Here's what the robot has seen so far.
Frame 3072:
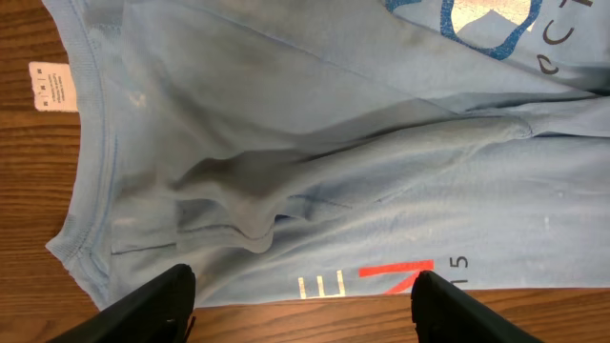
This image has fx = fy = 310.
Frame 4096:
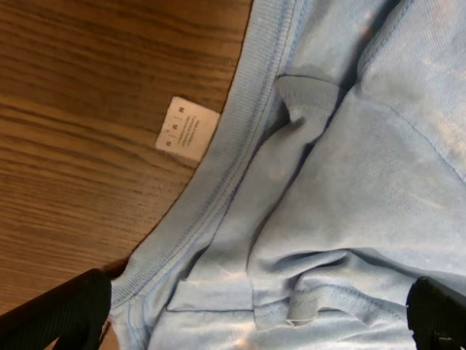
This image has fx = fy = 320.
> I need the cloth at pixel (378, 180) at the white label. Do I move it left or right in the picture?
left
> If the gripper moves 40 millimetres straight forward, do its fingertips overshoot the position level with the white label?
nope
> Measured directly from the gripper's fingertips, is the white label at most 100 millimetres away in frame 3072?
nope
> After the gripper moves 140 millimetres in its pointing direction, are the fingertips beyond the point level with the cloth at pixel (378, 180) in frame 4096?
yep
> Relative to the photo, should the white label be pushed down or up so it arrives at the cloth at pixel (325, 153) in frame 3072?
down
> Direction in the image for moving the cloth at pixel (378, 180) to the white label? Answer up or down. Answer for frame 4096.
up
